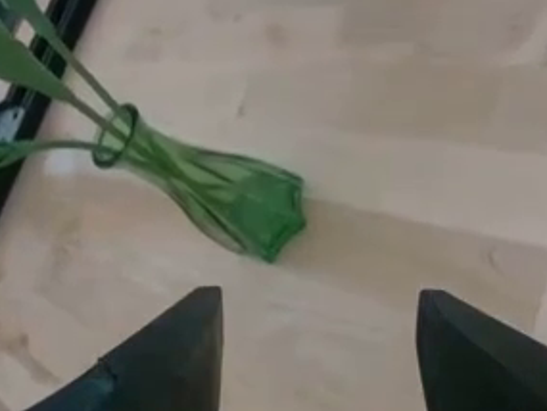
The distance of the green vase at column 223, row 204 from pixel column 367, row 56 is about 5.4 inches.
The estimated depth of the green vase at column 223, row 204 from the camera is 14.1 inches.
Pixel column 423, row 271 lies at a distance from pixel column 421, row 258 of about 0.3 inches.
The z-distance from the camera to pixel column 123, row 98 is 22.8 inches.
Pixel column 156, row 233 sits 18.8 inches from the camera.
